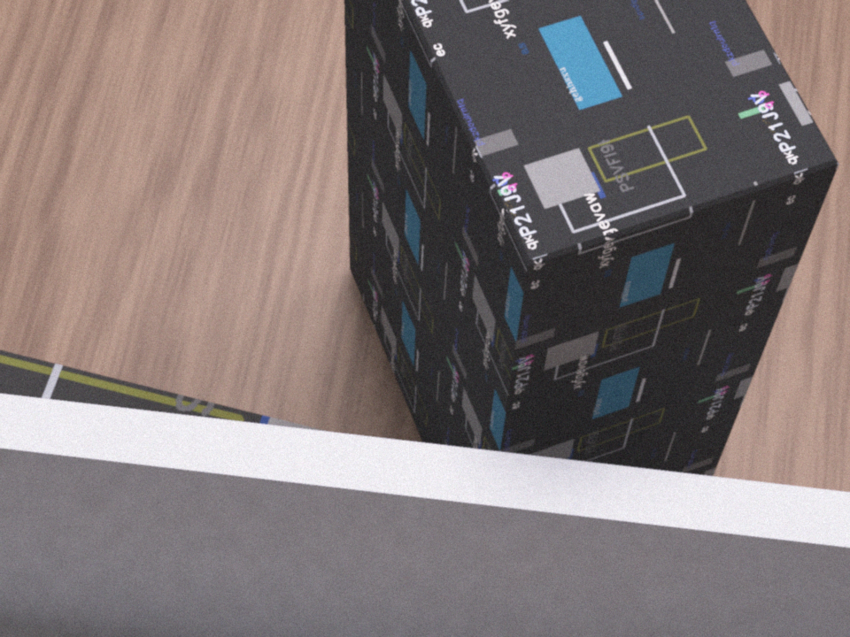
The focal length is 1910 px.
What margin of depth does point 376,130 have over the box @ 575,218? Tell me briefly. -> 88 mm farther.
What margin of depth does point 421,438 have over point 210,494? Tell me briefly. -> 125 mm farther.
Need depth of point 456,36 from the camera. Tell me briefly. -> Roughly 371 mm.
